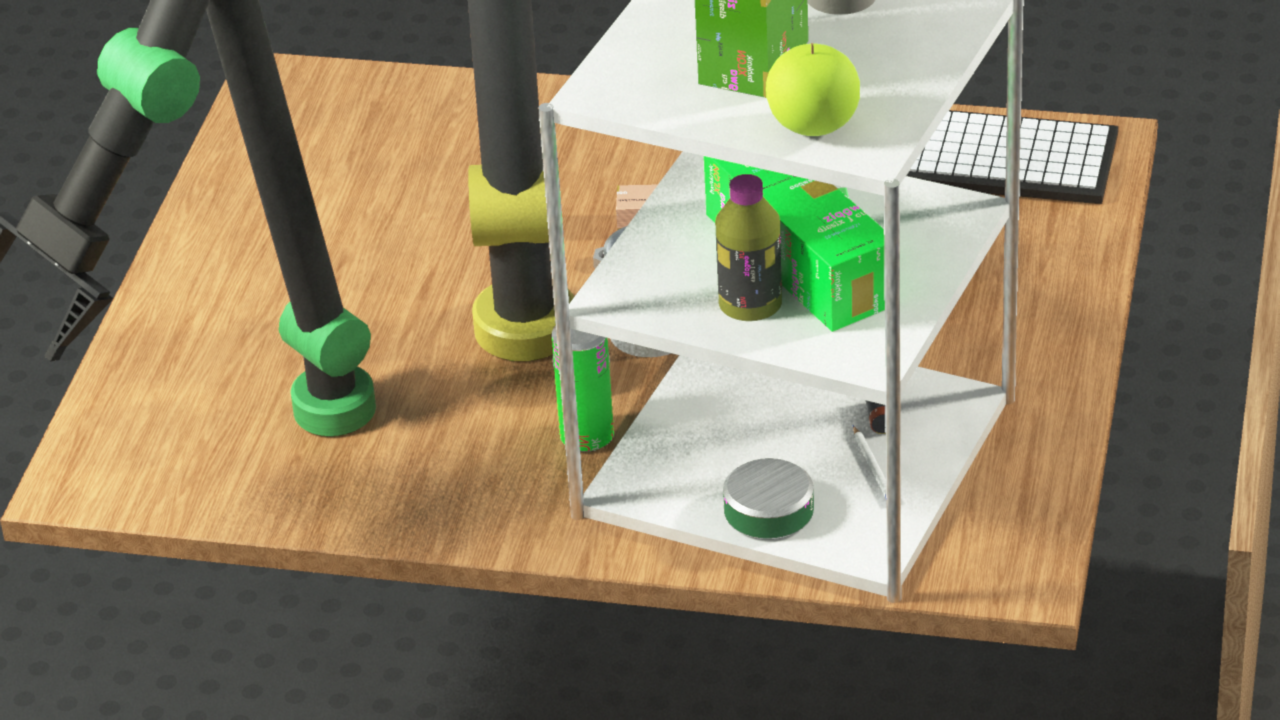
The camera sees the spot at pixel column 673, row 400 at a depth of 3.57 m.
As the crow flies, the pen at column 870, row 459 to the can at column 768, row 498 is 0.13 m.
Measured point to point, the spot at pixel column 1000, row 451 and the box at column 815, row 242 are 0.37 m apart.
